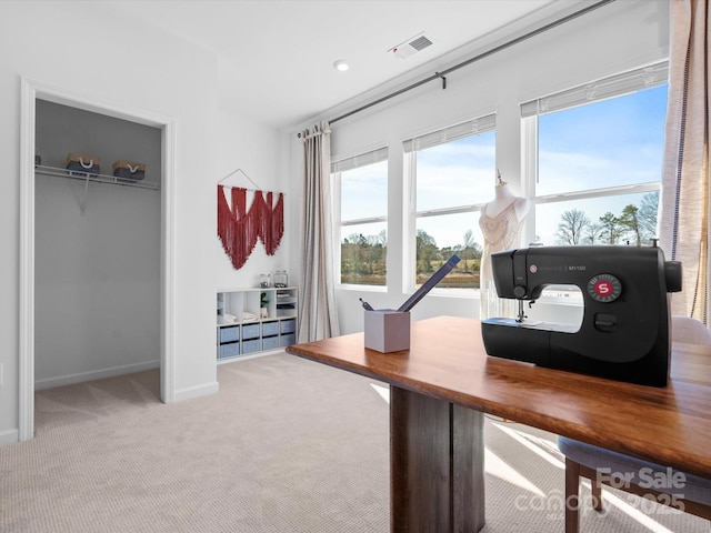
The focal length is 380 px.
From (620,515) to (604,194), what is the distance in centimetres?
195

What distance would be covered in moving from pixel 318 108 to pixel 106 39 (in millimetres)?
2120

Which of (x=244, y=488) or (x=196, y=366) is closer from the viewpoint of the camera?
(x=244, y=488)

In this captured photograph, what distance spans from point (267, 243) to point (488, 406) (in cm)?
422

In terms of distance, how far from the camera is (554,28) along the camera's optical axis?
8.84 feet

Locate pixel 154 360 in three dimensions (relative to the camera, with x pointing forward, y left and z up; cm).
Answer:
(384, 202, -95)

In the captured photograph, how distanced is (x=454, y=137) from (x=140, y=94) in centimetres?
250

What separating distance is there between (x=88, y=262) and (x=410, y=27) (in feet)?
11.0

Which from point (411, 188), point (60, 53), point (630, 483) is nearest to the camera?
point (630, 483)

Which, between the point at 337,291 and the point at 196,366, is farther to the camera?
the point at 337,291

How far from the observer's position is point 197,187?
9.96 feet

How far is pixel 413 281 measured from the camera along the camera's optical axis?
3803 mm

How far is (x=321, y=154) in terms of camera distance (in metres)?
4.38

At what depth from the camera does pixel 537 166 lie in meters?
2.91

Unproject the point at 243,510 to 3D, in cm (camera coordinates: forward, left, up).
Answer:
(161, 47, -103)

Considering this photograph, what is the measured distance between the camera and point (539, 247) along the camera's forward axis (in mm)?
1027

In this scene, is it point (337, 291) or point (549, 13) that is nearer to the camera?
point (549, 13)

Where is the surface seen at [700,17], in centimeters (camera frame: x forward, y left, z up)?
(207, -188, 136)

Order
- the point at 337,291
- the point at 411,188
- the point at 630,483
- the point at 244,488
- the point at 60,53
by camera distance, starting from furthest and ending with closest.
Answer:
the point at 337,291 → the point at 411,188 → the point at 60,53 → the point at 244,488 → the point at 630,483

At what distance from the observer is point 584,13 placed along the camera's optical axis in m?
2.50

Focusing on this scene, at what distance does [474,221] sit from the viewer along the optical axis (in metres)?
3.37

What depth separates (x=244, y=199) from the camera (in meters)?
4.48

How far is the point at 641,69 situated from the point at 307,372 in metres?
3.44
